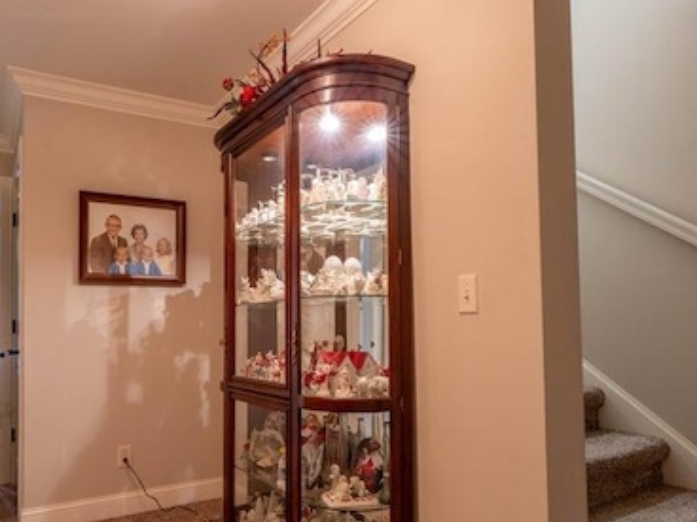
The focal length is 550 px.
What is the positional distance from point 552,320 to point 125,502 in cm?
252

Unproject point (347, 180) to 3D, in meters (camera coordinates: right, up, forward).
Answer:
(-0.01, 0.29, 2.07)

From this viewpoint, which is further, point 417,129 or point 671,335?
point 671,335

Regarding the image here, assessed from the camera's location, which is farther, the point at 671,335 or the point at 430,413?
the point at 671,335

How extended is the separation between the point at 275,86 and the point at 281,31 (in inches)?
25.0

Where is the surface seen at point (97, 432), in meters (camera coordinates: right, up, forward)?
(-1.38, -0.94, 2.84)

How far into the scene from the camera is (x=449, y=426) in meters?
1.78

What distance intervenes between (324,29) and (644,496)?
235 centimetres

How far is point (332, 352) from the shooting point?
2.01 meters

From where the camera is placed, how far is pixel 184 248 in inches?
127

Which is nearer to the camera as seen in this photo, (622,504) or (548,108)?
(548,108)

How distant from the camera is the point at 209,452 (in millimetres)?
3209

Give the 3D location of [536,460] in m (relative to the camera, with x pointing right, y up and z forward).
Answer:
(0.50, -0.55, 1.51)

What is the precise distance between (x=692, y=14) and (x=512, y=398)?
1.91m

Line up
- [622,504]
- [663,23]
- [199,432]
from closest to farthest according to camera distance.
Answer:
[622,504]
[663,23]
[199,432]

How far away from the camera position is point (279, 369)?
83.2 inches

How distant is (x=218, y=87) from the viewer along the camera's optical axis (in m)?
3.14

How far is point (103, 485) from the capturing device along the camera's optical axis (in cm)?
283

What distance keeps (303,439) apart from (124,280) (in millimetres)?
1621

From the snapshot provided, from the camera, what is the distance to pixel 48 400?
8.91 ft

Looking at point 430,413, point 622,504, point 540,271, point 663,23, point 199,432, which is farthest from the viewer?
point 199,432

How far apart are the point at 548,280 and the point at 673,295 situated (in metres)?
1.20

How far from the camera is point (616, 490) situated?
2204 mm
